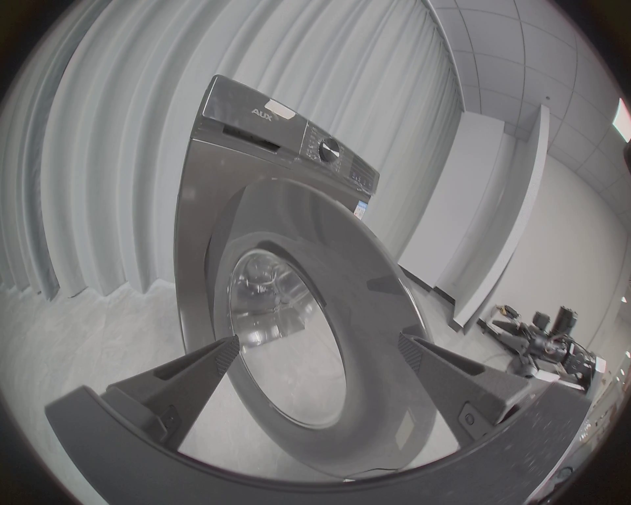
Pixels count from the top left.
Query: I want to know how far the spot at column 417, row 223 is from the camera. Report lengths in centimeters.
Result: That's 239.7 cm.
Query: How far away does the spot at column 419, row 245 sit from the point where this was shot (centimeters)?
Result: It's about 241.4 cm away.
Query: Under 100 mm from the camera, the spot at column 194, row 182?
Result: no
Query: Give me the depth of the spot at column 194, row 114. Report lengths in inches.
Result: 17.5 in, roughly.
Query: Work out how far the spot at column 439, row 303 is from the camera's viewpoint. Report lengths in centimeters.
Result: Roughly 201.8 cm.
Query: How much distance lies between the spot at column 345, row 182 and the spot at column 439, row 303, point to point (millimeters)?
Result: The distance is about 2451 mm.
